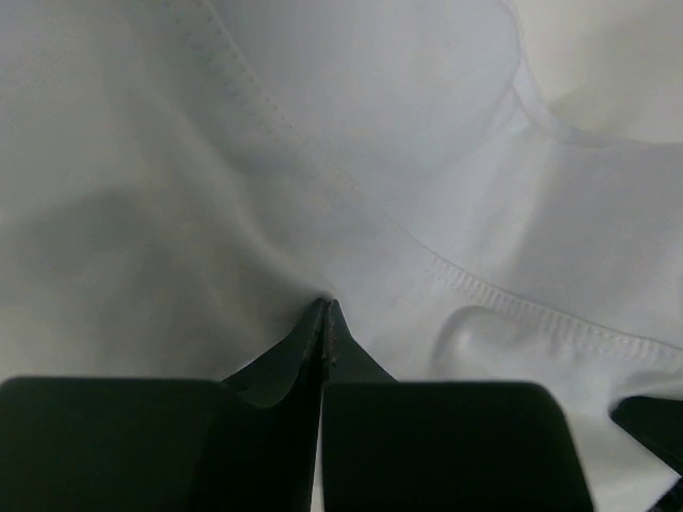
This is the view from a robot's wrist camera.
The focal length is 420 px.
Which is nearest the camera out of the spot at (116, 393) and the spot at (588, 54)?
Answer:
The spot at (116, 393) sits closer.
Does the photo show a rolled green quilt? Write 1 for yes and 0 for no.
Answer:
0
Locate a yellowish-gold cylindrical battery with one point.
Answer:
The camera can't see the yellowish-gold cylindrical battery from here.
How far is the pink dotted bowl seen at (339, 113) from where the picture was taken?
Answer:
There isn't a pink dotted bowl in this view.
